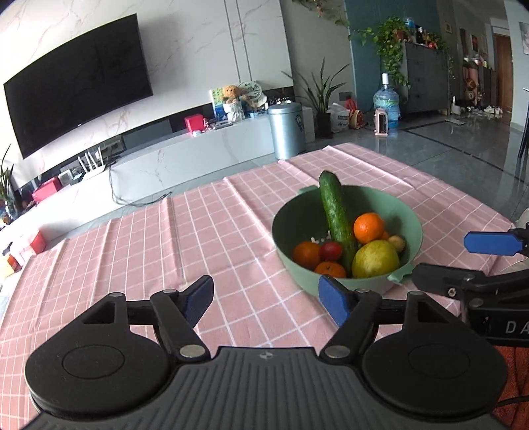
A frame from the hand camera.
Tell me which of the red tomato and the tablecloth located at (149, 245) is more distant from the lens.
the tablecloth
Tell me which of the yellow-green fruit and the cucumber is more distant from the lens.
the cucumber
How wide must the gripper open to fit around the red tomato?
30 millimetres
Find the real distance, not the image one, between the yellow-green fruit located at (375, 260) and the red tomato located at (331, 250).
62 millimetres
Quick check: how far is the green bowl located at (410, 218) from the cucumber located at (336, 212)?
106 millimetres
